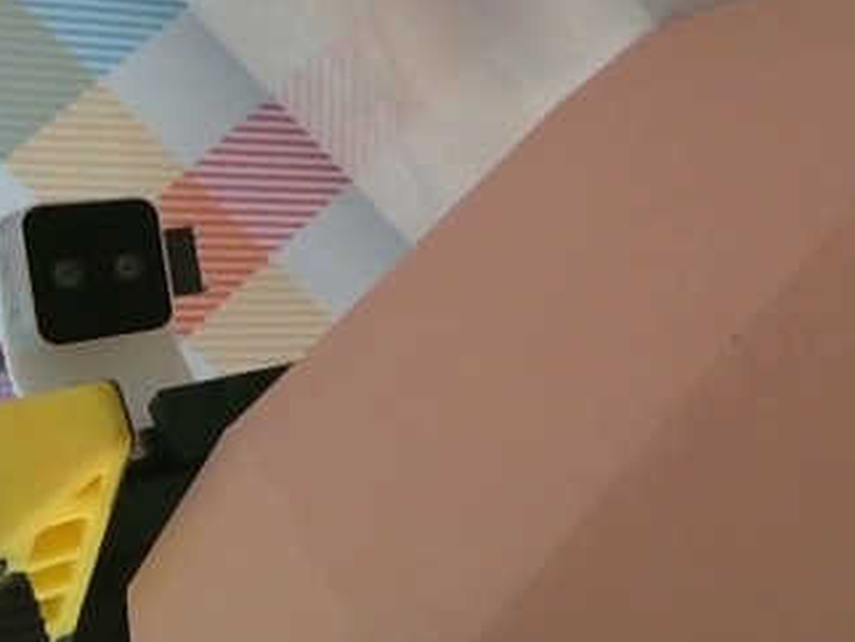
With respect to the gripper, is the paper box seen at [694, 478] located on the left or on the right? right
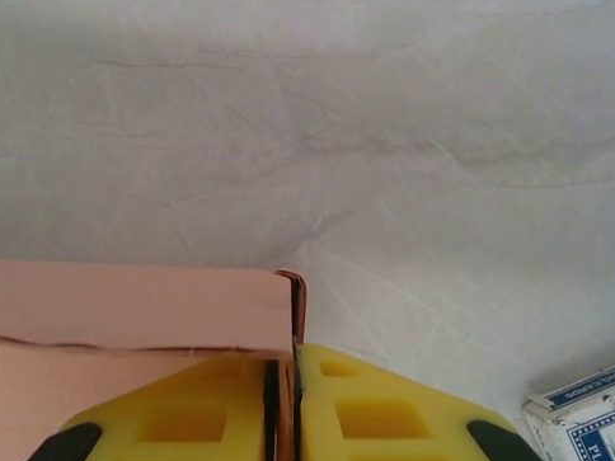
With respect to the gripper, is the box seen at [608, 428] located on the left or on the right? right
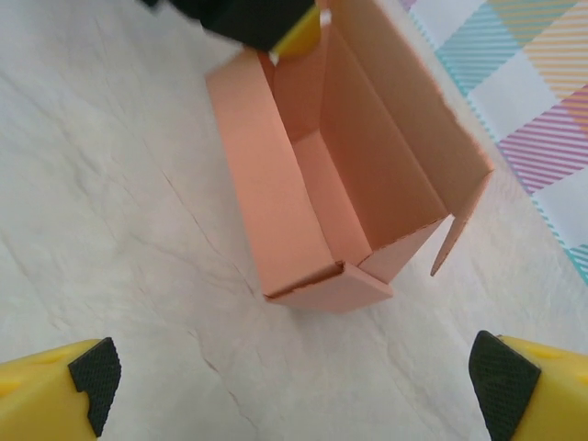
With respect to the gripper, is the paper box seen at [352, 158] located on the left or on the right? right
